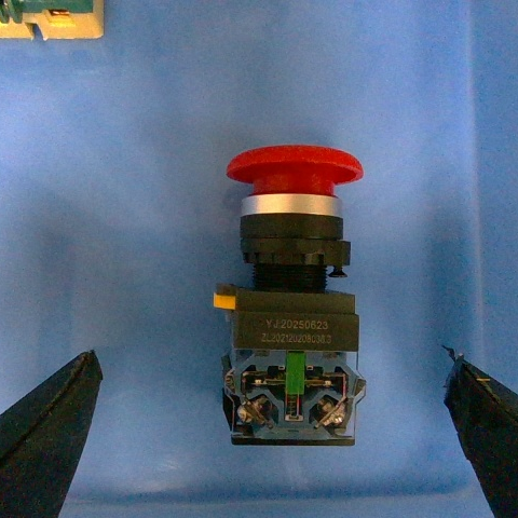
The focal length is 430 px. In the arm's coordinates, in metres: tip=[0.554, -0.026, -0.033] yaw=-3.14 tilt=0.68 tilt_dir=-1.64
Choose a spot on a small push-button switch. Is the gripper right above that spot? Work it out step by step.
Small push-button switch: at (295, 325)
Where the gripper would land: (267, 356)
Gap right in the image: about 0.007 m
Gap up in the image: about 0.007 m
Image right, in the arm's axes = (cos(yaw), sin(yaw)) = (cos(-3.14), sin(-3.14)) = (-1.000, -0.002)
Image up, in the arm's axes = (-sin(yaw), cos(yaw)) = (0.002, -1.000)
Move = gap right * image right + gap up * image up = 0.007 * (-1.000, -0.002) + 0.007 * (0.002, -1.000) = (-0.007, -0.007) m
Goal = tip + move = (0.554, -0.026) + (-0.007, -0.007) = (0.547, -0.033) m
Distance to move = sqrt((-0.007)^2 + (-0.007)^2) = 0.010 m
Lined up (within 0.02 m)? 0.010 < 0.02, so yes
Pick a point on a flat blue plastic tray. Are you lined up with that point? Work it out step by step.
Flat blue plastic tray: at (48, 239)
Where the gripper would land: (267, 356)
Gap right in the image: about -0.064 m
Gap up in the image: about 0.032 m
Image right, in the arm's axes = (cos(yaw), sin(yaw)) = (cos(-3.14), sin(-3.14)) = (-1.000, -0.002)
Image up, in the arm's axes = (-sin(yaw), cos(yaw)) = (0.002, -1.000)
Move = gap right * image right + gap up * image up = -0.064 * (-1.000, -0.002) + 0.032 * (0.002, -1.000) = (0.064, -0.032) m
Goal = tip + move = (0.554, -0.026) + (0.064, -0.032) = (0.618, -0.058) m
Distance to move = sqrt(0.064^2 + (-0.032)^2) = 0.072 m
Lined up (within 0.02 m)? 0.072 >= 0.02, so no
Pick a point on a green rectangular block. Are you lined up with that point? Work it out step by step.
Green rectangular block: at (21, 16)
Where the gripper would land: (267, 356)
Gap right in the image: about -0.071 m
Gap up in the image: about 0.095 m
Image right, in the arm's axes = (cos(yaw), sin(yaw)) = (cos(-3.14), sin(-3.14)) = (-1.000, -0.002)
Image up, in the arm's axes = (-sin(yaw), cos(yaw)) = (0.002, -1.000)
Move = gap right * image right + gap up * image up = -0.071 * (-1.000, -0.002) + 0.095 * (0.002, -1.000) = (0.071, -0.095) m
Goal = tip + move = (0.554, -0.026) + (0.071, -0.095) = (0.625, -0.121) m
Distance to move = sqrt(0.071^2 + (-0.095)^2) = 0.119 m
Lined up (within 0.02 m)? 0.119 >= 0.02, so no
